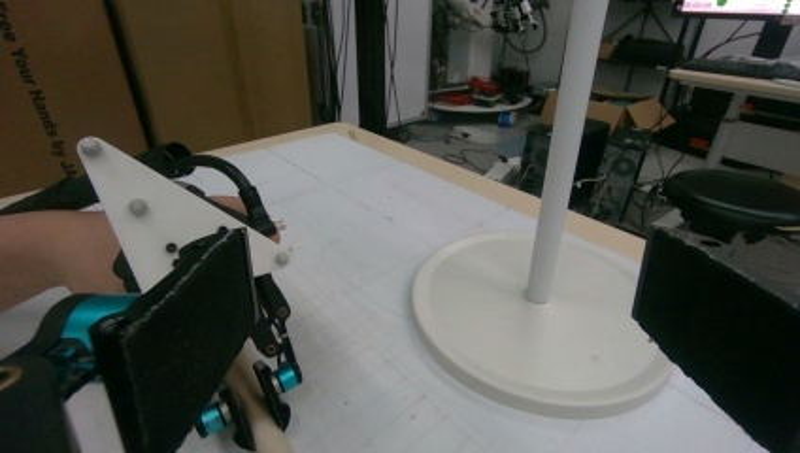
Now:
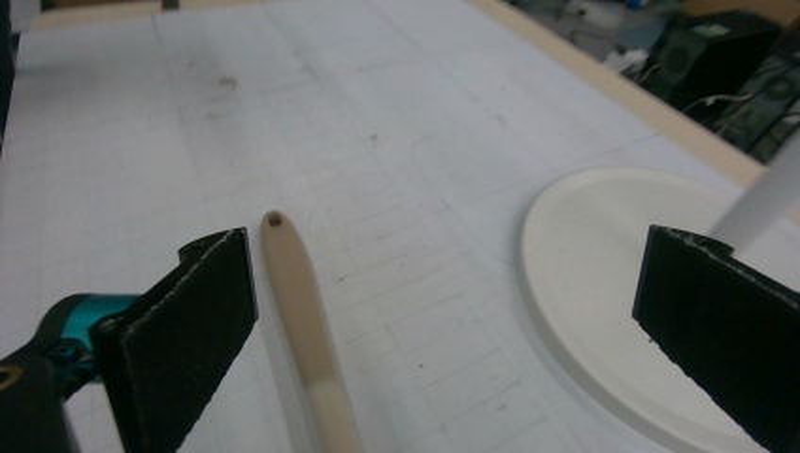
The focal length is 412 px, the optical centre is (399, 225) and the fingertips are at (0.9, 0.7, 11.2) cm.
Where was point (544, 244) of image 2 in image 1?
[429, 296]
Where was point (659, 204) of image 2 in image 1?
[513, 254]
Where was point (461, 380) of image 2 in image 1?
[378, 405]
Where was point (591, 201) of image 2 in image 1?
[462, 261]
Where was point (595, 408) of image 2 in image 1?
[483, 401]
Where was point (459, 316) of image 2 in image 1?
[372, 361]
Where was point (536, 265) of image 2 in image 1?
[425, 311]
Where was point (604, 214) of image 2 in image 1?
[473, 268]
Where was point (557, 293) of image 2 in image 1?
[444, 328]
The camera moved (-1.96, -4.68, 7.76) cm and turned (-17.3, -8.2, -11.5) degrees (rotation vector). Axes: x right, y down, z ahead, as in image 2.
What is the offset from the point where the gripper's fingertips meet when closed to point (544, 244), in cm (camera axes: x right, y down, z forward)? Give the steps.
Same point in image 1: (429, 296)
Lens distortion: small
With the camera's turn undone = (429, 296) rotated by (17.3, 8.2, 11.5) degrees = (486, 182)
Shift in y = 182 - 244 = -62 px
Pixels from centre = 182 - 225 = -43 px
Depth = (focal length × move down - pixels from centre × move ahead) / shift = (412 × (-4.68) - (-43) × 7.76) / (-62) = (-1928.16 - (-333.68)) / (-62) = -1594.48 / (-62) = 25.7 cm
Right of the camera = (x - centre x) × depth / focal length = (544 - 399) × 25.7 / 412 = 9.0 cm
Down from the camera = (y - centre y) × depth / focal length = (244 - 225) × 25.7 / 412 = 1.2 cm
From the fingertips = (right, down, depth) - fingertips = (9.0, 1.2, 25.7) - (0.9, 0.7, 11.2) = (8.1, 0.5, 14.5) cm
Between the fingers? no
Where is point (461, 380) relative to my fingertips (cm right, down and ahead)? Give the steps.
Same point in image 1: (378, 405)
Lens distortion: small
With the camera's turn undone = (378, 405) rotated by (17.3, 8.2, 11.5) degrees = (416, 270)
Shift in y = 270 - 380 = -110 px
Pixels from centre = 270 - 225 = 45 px
Depth = (focal length × move down - pixels from centre × move ahead) / shift = (412 × (-4.68) - 45 × 7.76) / (-110) = (-1928.16 - 349.2) / (-110) = -2277.36 / (-110) = 20.7 cm
Right of the camera = (x - centre x) × depth / focal length = (461 - 399) × 20.7 / 412 = 3.1 cm
Down from the camera = (y - centre y) × depth / focal length = (380 - 225) × 20.7 / 412 = 7.8 cm
From the fingertips = (right, down, depth) - fingertips = (3.1, 7.8, 20.7) - (0.9, 0.7, 11.2) = (2.2, 7.1, 9.5) cm
Between the fingers? no
